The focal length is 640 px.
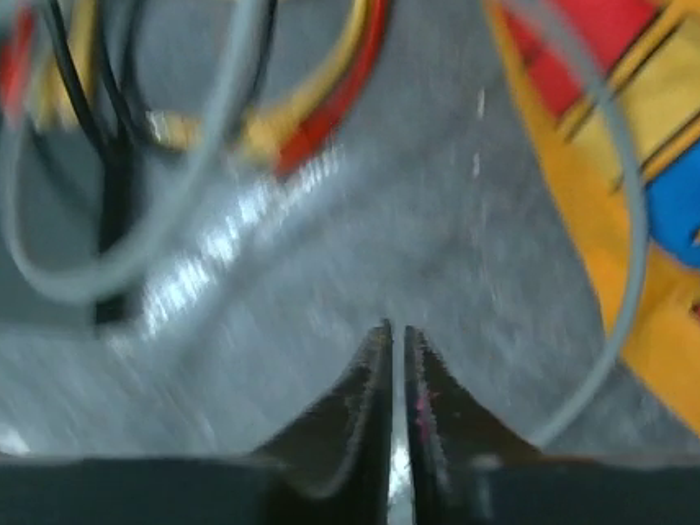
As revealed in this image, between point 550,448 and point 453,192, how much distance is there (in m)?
0.129

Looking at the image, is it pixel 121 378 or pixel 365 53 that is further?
pixel 121 378

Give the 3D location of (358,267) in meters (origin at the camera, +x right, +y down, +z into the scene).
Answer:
(0.005, 0.002, 0.313)

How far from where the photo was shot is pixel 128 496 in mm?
34

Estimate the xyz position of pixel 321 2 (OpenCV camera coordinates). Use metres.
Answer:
(-0.014, -0.129, 0.318)

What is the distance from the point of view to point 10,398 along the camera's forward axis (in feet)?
1.150

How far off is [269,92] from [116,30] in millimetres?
89

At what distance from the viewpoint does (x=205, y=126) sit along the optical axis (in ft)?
1.079

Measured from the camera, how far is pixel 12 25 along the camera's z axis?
34.7 centimetres

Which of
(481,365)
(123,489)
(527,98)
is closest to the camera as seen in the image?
(123,489)

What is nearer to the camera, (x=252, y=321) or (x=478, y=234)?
(x=478, y=234)

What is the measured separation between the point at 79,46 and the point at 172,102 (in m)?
0.055

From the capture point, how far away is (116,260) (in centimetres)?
33.4

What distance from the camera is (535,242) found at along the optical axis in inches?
11.63

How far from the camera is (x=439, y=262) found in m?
0.305

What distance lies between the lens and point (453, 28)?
305mm

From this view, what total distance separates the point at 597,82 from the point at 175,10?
22.7cm

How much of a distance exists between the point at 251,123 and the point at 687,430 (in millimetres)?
254

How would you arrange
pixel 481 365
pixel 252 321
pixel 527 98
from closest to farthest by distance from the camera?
pixel 527 98
pixel 481 365
pixel 252 321

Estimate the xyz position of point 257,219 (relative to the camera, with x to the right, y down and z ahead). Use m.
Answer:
(-0.045, -0.021, 0.324)

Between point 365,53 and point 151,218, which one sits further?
point 151,218

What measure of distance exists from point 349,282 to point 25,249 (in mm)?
157

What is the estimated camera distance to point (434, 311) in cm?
30.5
